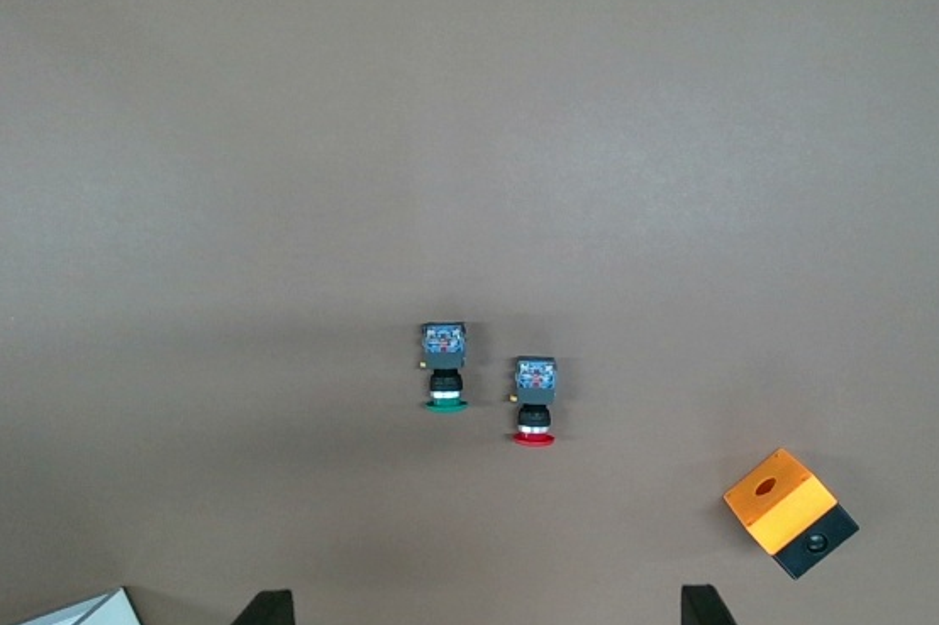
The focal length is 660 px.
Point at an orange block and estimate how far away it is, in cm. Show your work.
Position in the image: (778, 500)
Edge pixels: (747, 527), (812, 472)
Size in pixels = √((812 − 747)² + (527 − 472)²) = 85 px
Physical size ≈ 7.0 cm
Depth = focal length × physical size ÷ size in pixels = 660 × 7.0 ÷ 85 = 54.4 cm
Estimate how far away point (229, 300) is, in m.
0.588
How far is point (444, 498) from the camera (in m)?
0.622
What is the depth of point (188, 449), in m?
0.613
